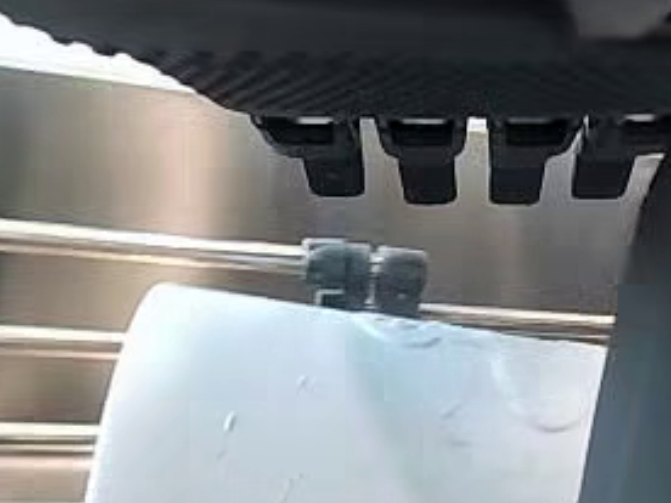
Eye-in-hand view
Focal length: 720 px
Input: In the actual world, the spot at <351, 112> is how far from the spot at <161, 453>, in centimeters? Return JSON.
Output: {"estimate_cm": 4.8}
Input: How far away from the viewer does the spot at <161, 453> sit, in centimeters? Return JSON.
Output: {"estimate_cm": 9.4}
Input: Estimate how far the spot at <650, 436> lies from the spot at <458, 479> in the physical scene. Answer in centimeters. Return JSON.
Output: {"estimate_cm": 3.9}
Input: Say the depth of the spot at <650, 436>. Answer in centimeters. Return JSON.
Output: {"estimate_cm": 5.7}
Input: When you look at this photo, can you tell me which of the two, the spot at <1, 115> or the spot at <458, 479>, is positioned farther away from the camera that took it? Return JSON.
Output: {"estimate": "spot at <1, 115>"}
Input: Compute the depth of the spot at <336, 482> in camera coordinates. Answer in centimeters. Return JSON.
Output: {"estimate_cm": 9.1}
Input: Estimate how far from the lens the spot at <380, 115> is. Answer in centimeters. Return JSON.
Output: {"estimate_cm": 8.5}
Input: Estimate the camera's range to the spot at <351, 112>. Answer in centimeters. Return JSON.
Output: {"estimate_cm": 8.3}
